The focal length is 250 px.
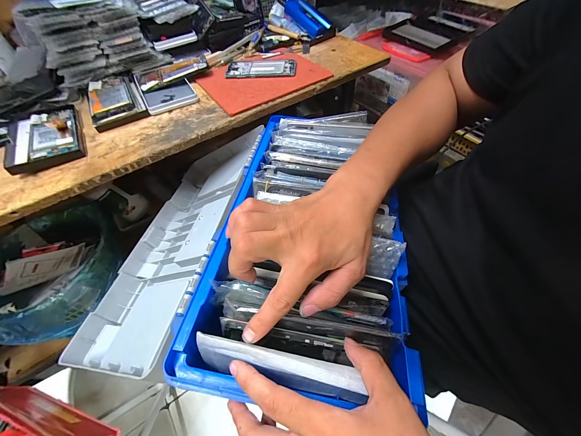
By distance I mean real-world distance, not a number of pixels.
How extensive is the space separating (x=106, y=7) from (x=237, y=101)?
0.280m

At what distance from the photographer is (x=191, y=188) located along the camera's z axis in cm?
56.1

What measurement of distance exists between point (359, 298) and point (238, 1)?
757mm

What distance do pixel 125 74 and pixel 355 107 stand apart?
622 mm

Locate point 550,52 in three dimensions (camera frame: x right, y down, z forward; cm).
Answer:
(22.2, -14.1, 21.2)

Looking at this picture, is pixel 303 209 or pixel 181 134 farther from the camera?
pixel 181 134

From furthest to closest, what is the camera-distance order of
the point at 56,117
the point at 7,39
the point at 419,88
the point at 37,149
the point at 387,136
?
the point at 7,39 > the point at 56,117 > the point at 37,149 > the point at 419,88 > the point at 387,136

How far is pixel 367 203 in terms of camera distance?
242mm

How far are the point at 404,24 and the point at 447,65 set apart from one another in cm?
52.8

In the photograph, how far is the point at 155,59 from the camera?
1.800 feet

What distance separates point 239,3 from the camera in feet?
2.069

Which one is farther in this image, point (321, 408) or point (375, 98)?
point (375, 98)

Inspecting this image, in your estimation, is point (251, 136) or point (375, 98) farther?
point (375, 98)

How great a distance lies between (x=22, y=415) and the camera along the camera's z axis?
360 millimetres

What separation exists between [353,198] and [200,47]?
599mm

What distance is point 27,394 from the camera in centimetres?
41.5

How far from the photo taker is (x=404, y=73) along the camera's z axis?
2.066 ft

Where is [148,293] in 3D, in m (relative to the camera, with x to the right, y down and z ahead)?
(-0.217, 0.116, 0.379)

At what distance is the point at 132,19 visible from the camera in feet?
1.606

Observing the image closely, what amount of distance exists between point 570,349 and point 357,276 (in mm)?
150

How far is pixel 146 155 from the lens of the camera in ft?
1.364

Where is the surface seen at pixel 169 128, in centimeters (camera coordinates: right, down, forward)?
(-22.1, -16.4, 45.5)

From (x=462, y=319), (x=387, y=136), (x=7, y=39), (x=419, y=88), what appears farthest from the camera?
(x=7, y=39)
